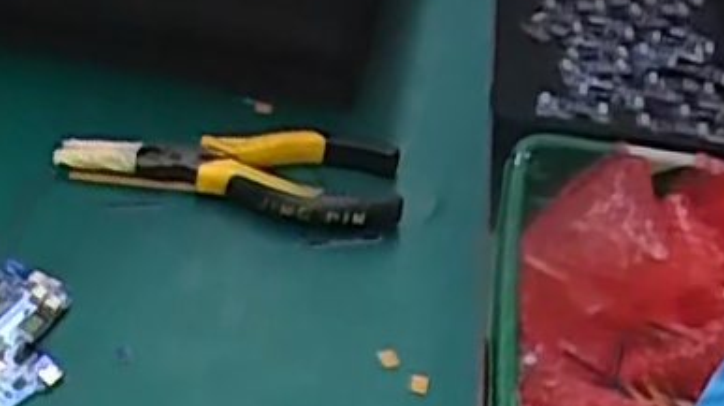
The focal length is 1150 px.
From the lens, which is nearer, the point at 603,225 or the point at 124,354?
the point at 124,354

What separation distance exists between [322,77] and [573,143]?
334 mm

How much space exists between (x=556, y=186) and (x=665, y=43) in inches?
9.09

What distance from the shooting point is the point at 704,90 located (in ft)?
3.190

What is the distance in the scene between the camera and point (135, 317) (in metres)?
0.477

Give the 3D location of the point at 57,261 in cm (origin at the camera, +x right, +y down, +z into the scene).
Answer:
(-13.3, 2.5, 49.4)

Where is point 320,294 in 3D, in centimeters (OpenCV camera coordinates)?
(-1.8, 4.0, 50.5)

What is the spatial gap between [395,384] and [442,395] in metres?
0.019

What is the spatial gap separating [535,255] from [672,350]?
106 millimetres

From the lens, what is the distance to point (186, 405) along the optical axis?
45.5cm

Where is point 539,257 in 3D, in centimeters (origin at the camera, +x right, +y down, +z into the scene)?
(11.9, 3.7, 79.3)

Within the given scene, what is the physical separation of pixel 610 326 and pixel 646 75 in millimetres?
287

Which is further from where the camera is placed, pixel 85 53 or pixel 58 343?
pixel 85 53

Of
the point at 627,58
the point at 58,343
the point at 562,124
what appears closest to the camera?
the point at 58,343

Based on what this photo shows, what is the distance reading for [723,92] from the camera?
97.4cm

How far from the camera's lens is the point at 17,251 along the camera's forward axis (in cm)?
49.7

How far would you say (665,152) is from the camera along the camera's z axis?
86.1 cm

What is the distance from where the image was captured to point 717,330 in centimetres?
77.1

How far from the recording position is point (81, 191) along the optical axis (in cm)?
53.7

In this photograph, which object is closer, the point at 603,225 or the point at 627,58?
the point at 603,225

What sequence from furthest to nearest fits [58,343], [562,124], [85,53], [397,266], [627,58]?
1. [627,58]
2. [562,124]
3. [85,53]
4. [397,266]
5. [58,343]

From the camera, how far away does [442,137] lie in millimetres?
601
